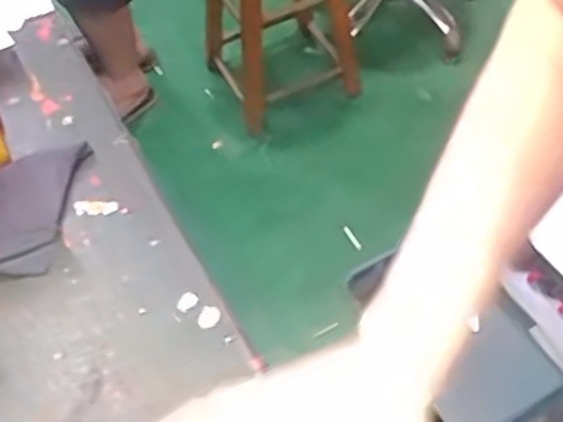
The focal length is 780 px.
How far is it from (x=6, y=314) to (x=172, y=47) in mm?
1205

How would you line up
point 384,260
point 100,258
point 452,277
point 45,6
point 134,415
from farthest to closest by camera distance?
point 384,260 > point 45,6 > point 100,258 > point 134,415 > point 452,277

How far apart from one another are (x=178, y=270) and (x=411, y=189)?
48.51 inches

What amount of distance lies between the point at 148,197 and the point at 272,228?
3.283ft

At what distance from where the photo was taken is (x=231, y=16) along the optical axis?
1.68 metres

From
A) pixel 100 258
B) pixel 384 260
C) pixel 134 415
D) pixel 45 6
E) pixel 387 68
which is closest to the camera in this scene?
pixel 134 415

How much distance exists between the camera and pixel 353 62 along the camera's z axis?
5.315 ft

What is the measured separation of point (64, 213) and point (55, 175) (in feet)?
0.12

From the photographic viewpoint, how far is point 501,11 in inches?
73.61

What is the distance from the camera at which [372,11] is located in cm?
173.6

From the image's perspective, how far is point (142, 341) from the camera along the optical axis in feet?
1.87

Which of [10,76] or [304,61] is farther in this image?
[304,61]

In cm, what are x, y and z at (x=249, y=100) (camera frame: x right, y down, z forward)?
(-6.6, -23.1, 164.1)

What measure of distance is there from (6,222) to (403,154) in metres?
1.24

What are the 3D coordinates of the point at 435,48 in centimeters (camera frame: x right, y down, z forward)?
(34.5, -36.4, 175.5)

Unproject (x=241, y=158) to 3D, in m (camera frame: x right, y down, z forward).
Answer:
(-0.082, -0.108, 1.604)

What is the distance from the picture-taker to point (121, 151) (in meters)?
0.69

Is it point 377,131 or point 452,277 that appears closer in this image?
point 452,277

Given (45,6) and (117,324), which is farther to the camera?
(45,6)

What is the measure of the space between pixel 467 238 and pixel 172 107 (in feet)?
4.61

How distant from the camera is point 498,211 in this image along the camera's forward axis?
1.286 ft

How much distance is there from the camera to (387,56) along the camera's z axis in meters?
1.72

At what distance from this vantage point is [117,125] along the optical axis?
0.71 metres
